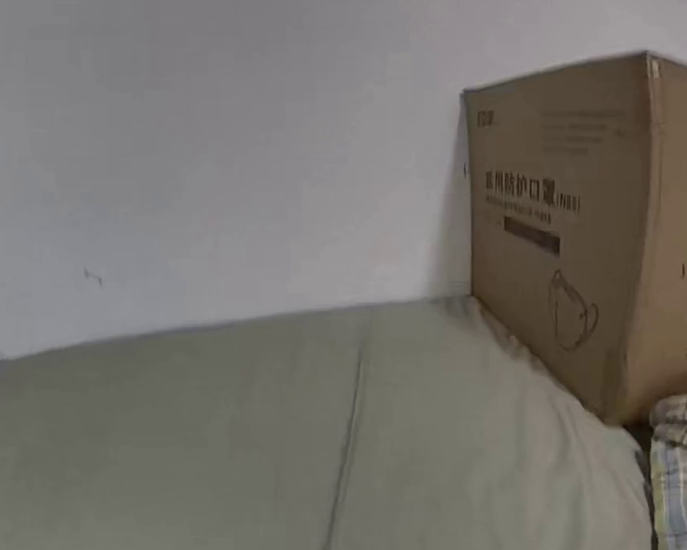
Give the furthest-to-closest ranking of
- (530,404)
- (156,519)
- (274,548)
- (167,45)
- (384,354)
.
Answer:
(167,45)
(384,354)
(530,404)
(156,519)
(274,548)

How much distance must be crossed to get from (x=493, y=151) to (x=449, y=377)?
497 millimetres

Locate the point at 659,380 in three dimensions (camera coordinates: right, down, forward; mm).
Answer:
(469, 123, 557)

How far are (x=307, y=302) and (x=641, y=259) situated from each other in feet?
2.481

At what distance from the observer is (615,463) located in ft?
1.599

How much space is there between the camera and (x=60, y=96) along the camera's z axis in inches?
34.97

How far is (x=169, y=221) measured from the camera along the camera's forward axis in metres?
1.005

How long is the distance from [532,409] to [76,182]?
105.0cm

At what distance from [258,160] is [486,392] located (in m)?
0.688

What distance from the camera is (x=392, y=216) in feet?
3.553

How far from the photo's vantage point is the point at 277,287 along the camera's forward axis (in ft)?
3.536

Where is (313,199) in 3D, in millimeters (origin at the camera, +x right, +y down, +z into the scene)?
(-67, -176, 1046)

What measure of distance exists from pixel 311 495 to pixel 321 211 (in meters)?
0.705

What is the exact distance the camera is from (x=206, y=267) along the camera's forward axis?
1043 millimetres

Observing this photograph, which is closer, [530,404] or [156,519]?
[156,519]

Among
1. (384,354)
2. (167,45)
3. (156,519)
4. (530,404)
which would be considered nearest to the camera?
(156,519)

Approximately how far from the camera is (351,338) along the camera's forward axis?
0.910 metres

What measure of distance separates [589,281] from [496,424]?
26.1 centimetres

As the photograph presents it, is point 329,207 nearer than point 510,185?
No

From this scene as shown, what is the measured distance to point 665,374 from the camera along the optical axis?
55.6 cm

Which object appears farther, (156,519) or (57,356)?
(57,356)

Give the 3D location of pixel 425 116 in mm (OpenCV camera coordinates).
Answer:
(196, -376, 1038)

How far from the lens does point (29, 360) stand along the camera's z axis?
96.2cm
